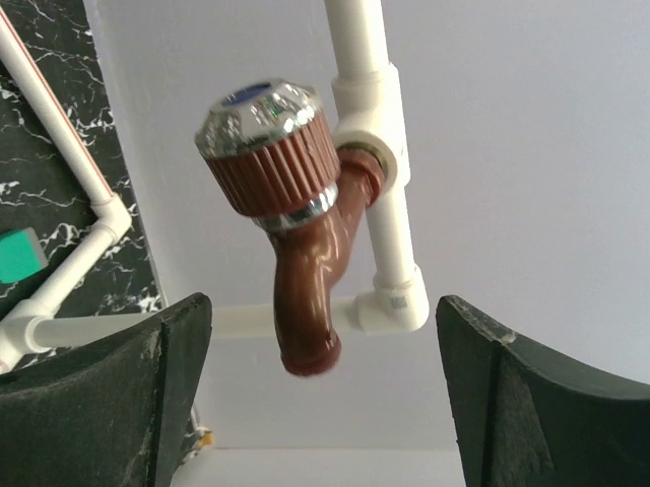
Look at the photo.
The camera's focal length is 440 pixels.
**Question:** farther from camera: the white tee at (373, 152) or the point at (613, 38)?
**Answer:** The point at (613, 38).

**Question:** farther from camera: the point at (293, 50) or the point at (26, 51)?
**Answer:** The point at (293, 50).

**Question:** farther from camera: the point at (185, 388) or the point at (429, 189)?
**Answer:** The point at (429, 189).

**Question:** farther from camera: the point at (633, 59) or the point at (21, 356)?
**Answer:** The point at (633, 59).

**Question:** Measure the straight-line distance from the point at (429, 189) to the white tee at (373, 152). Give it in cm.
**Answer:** Approximately 40.3 cm.

